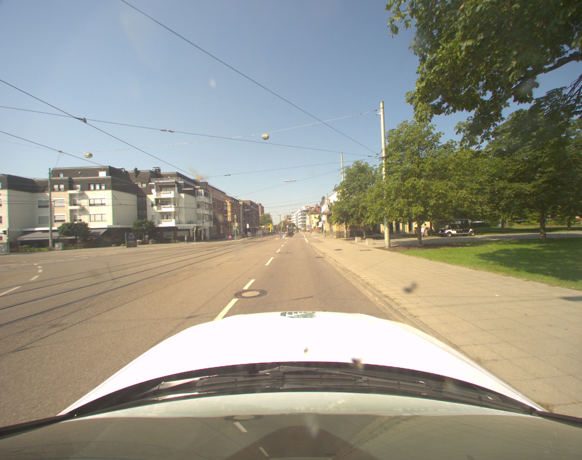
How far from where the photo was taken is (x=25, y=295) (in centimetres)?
642

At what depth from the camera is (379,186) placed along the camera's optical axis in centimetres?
1444

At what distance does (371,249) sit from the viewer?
1472 centimetres

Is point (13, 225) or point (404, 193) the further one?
point (13, 225)

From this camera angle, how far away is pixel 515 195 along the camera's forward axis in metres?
15.2

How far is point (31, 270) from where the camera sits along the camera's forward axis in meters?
12.1

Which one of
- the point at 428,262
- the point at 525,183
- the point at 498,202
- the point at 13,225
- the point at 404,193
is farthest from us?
the point at 13,225

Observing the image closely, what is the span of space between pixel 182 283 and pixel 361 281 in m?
5.58

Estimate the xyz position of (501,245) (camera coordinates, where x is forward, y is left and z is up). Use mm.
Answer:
(12034, -11429, -913)

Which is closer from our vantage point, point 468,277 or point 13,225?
point 468,277

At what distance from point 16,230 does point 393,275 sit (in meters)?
58.0

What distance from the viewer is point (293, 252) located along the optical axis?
15.9 metres

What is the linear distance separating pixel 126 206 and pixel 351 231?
42.9 metres

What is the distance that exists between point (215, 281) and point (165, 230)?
151 feet

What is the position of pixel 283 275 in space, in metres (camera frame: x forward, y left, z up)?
(7.61, 0.40, -1.62)

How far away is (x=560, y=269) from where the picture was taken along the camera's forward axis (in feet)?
18.5

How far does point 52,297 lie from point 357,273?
905 cm

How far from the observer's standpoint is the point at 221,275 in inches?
322

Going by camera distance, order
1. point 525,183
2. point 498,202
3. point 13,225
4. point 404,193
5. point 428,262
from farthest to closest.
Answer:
point 13,225 → point 498,202 → point 525,183 → point 404,193 → point 428,262

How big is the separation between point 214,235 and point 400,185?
54351mm

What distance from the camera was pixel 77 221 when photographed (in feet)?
126

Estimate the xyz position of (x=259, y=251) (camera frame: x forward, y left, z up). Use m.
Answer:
(17.74, 2.87, -1.81)
